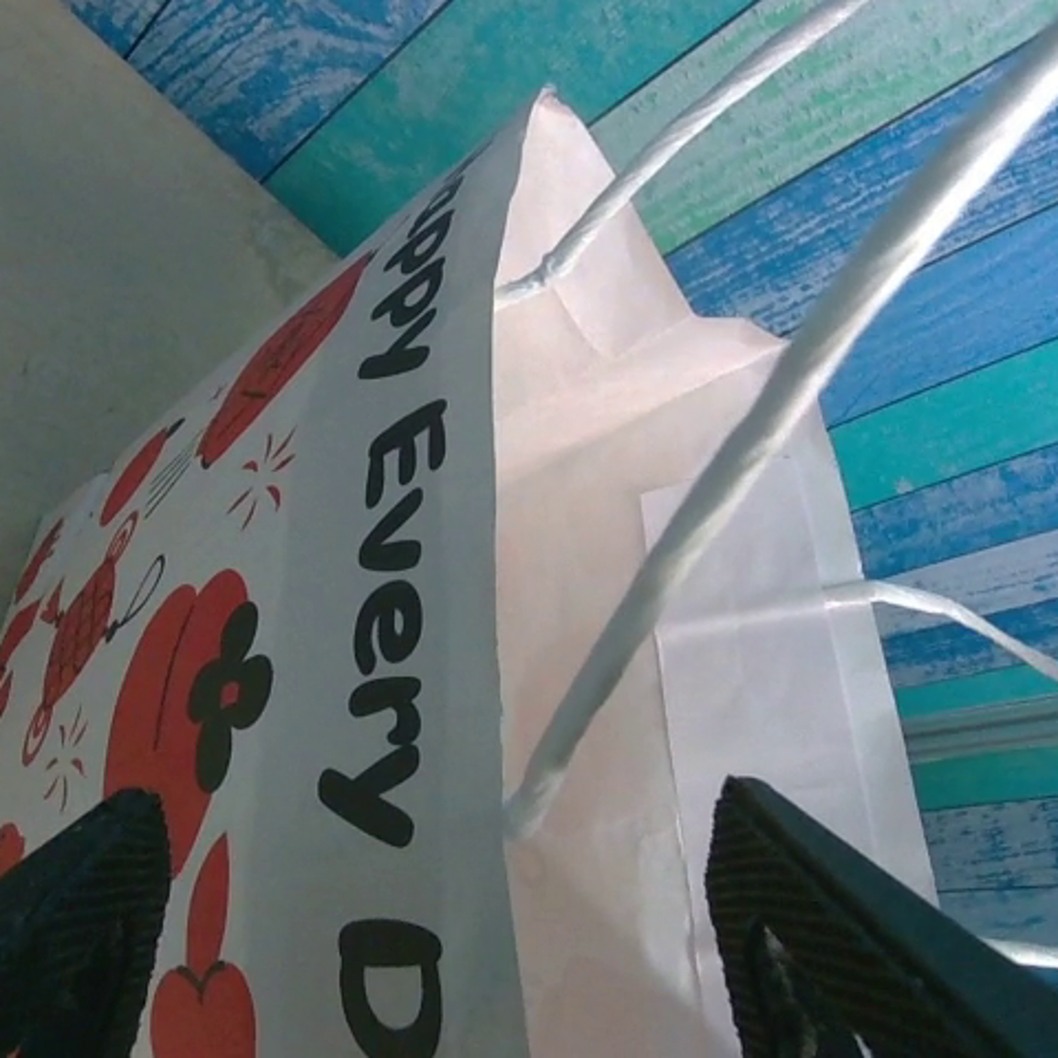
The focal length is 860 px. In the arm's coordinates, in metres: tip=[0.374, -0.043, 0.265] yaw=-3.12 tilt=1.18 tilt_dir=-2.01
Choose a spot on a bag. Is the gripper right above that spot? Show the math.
Bag: pixel (314, 618)
Where the gripper would land: (341, 846)
Gap right in the image ≈ 0.003 m
Gap up in the image ≈ 0.035 m
Image right, in the arm's axes = (cos(yaw), sin(yaw)) = (cos(-3.12), sin(-3.12)) = (-1.000, -0.022)
Image up, in the arm's axes = (-sin(yaw), cos(yaw)) = (0.022, -1.000)
Move = gap right × image right + gap up × image up = 0.003 × (-1.000, -0.022) + 0.035 × (0.022, -1.000) = (-0.002, -0.035) m
Target = tip + move = (0.374, -0.043) + (-0.002, -0.035) = (0.372, -0.078) m
Distance to move = √((-0.002)² + (-0.035)²) = 0.035 m
Lined up (within 0.02 m)? 0.035 ≥ 0.02, so no
